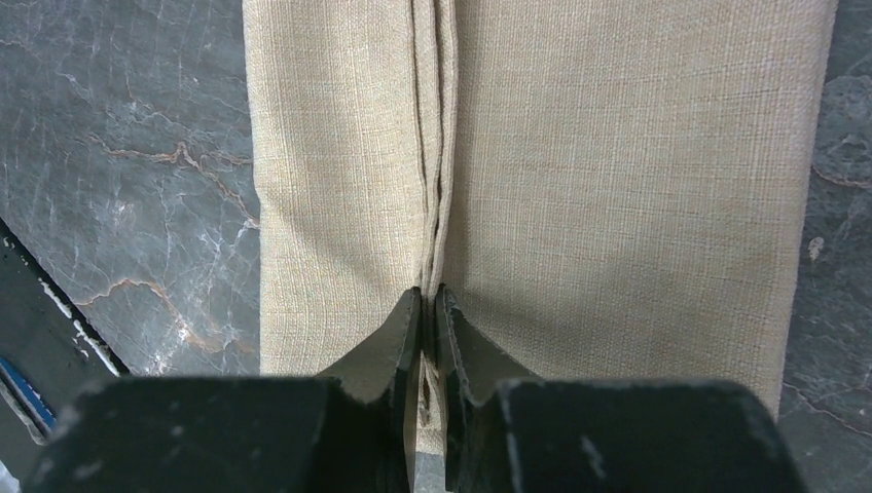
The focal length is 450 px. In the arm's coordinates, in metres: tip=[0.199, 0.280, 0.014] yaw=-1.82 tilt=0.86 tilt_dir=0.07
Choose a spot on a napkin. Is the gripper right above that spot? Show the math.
Napkin: at (617, 154)
Going straight down, the gripper lands at: (430, 297)
Offset right in the image ≈ 0.058 m
Offset up in the image ≈ 0.046 m
Image right, in the arm's axes = (cos(yaw), sin(yaw)) = (cos(-1.82), sin(-1.82)) = (-0.247, -0.969)
Image up, in the arm's axes = (-sin(yaw), cos(yaw)) = (0.969, -0.247)
Move = offset right × image right + offset up × image up = 0.058 × (-0.247, -0.969) + 0.046 × (0.969, -0.247) = (0.030, -0.068) m
Target = tip + move = (0.199, 0.280) + (0.030, -0.068) = (0.229, 0.212) m
Length of the move = √(0.030² + (-0.068)²) = 0.074 m
Lined up (within 0.02 m)? 0.074 ≥ 0.02, so no
